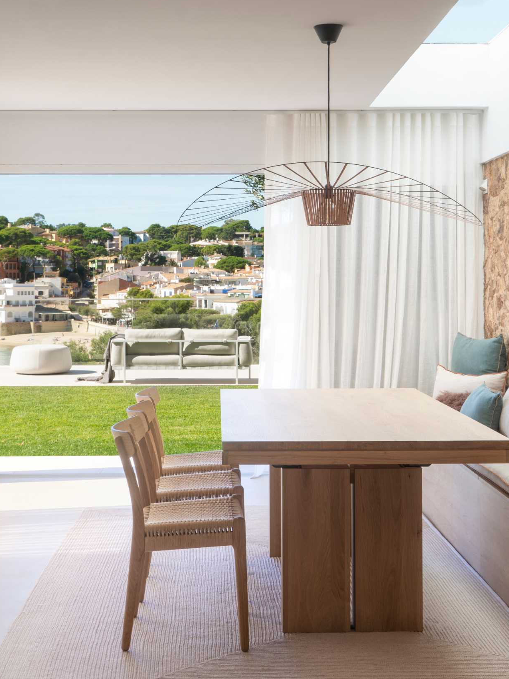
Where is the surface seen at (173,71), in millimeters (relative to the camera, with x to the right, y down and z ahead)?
(-450, -1494, 5045)

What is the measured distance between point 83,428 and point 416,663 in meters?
6.88

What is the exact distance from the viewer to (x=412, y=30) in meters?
4.24

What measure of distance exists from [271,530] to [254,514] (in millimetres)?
828

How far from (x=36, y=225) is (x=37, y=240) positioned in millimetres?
141

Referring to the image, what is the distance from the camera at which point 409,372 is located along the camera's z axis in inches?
247

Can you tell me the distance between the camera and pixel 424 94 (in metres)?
6.16

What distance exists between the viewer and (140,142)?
6279 millimetres

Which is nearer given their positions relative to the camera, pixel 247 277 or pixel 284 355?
pixel 284 355

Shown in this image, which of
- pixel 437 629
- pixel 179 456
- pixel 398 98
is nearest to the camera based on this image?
pixel 437 629

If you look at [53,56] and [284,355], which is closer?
[53,56]

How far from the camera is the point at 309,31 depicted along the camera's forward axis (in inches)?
168

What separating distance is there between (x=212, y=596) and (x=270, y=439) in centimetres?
99

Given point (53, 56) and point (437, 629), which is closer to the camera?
point (437, 629)

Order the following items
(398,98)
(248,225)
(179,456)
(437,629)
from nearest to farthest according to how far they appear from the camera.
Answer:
(437,629), (179,456), (398,98), (248,225)

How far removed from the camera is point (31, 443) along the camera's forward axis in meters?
9.07

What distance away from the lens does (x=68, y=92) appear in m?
5.58

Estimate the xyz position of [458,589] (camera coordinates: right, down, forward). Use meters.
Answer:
(0.90, 1.10, 3.80)

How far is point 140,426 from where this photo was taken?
143 inches

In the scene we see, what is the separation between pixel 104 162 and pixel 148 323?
2241mm

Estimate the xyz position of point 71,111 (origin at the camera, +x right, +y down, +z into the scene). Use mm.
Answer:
(-1271, -1580, 6267)

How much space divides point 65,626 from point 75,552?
108 cm

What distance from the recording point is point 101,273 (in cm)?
823
